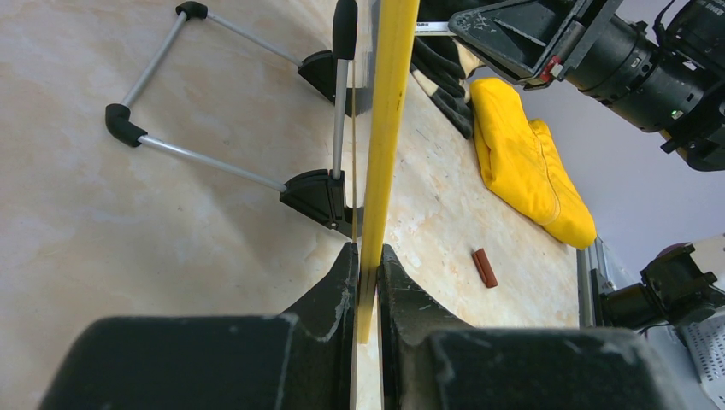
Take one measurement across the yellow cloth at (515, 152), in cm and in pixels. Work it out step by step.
True size ≈ 29.4 cm
Edge pixels: (479, 79), (557, 238)
Size in pixels = sqrt((557 - 479)^2 + (238 - 79)^2) = 177 px
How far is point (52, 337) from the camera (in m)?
0.136
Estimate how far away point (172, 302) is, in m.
0.170
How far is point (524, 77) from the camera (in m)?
0.299
